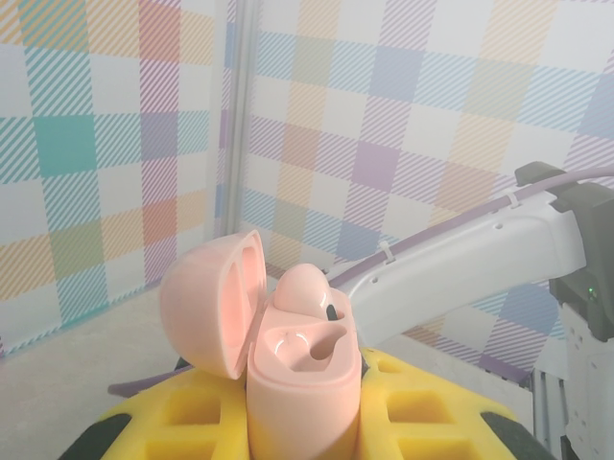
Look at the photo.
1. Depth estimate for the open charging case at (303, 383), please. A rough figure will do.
2 inches.
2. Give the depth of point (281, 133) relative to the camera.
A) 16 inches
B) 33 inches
B
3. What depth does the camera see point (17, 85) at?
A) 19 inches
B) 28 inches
A
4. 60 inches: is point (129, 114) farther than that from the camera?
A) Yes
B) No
B
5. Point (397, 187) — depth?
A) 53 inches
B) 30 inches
B
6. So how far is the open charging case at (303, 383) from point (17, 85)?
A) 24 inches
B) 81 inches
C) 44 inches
A
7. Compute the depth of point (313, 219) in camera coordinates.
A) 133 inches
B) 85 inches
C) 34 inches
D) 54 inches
C
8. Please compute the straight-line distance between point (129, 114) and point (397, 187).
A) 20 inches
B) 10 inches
A
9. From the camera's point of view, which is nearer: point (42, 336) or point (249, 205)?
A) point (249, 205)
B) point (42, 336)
B
